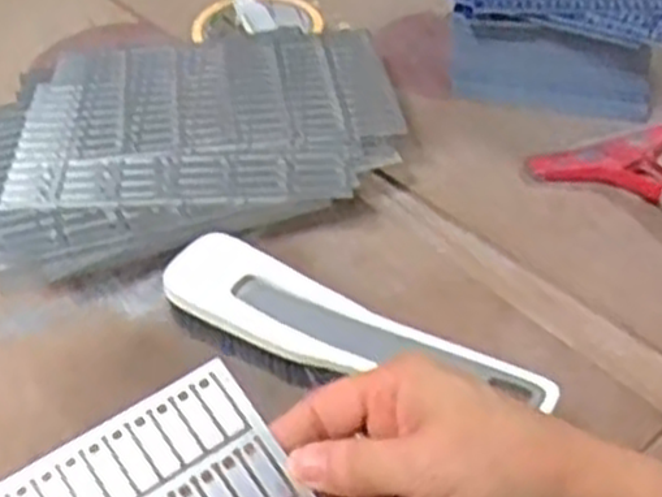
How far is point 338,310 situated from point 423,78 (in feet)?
0.845

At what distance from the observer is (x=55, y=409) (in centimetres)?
45.1

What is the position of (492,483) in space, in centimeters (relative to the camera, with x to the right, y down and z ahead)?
(5.7, 8.3, 34.1)

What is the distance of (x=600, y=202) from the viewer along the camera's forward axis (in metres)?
0.562

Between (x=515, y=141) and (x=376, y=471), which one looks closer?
(x=376, y=471)

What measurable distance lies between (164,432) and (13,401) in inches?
4.82

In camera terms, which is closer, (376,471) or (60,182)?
(376,471)

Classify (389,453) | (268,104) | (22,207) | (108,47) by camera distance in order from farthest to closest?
(108,47)
(268,104)
(22,207)
(389,453)

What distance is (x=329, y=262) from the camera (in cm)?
53.0

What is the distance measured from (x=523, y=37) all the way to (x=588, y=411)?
263mm

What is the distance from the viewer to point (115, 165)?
535mm

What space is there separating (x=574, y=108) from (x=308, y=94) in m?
0.180

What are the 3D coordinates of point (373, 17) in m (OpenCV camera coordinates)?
(0.034, -0.184, 0.754)

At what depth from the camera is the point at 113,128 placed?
0.560m

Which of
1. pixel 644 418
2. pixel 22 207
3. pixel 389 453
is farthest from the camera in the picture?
pixel 22 207

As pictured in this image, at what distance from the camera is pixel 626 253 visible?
20.75 inches

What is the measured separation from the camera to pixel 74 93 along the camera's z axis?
0.592 m

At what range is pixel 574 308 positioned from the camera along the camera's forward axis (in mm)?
499

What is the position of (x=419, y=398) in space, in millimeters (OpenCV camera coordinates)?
(33, 56, 358)

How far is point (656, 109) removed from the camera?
2.112ft

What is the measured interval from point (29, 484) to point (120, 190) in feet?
0.688

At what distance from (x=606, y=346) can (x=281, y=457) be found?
0.193 m

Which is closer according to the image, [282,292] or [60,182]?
[282,292]
